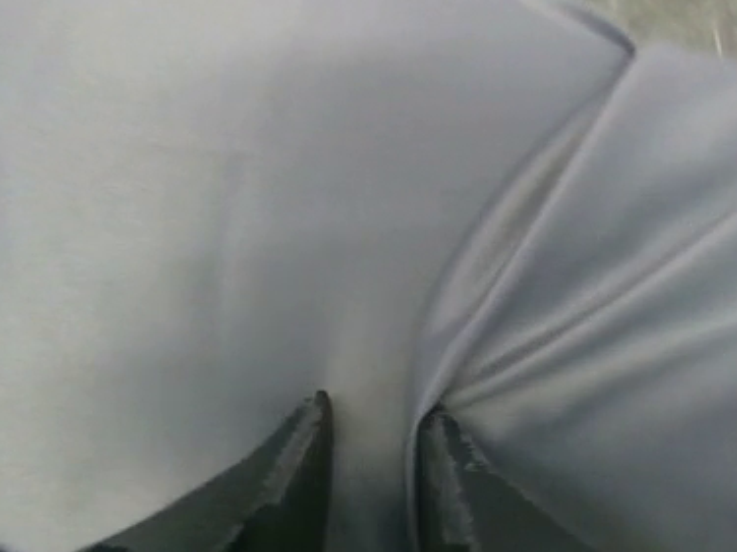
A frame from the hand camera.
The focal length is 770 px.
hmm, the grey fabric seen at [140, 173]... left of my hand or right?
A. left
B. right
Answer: A.
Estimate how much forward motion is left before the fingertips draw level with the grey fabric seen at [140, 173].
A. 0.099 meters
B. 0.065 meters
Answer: B.
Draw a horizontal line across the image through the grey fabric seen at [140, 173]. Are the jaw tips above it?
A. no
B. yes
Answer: A.
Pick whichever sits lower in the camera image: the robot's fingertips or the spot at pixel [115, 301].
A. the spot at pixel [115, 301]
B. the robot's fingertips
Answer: B.
